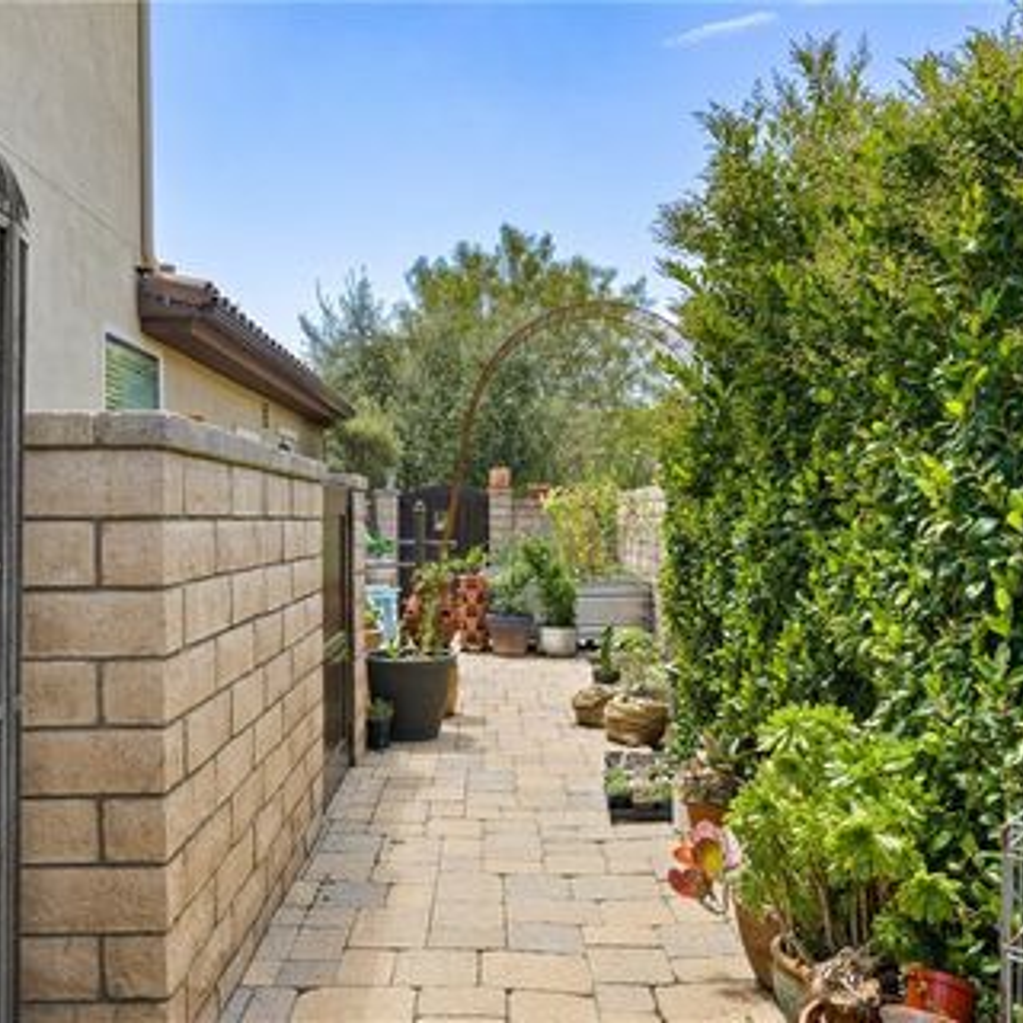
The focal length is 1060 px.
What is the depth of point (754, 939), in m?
2.963
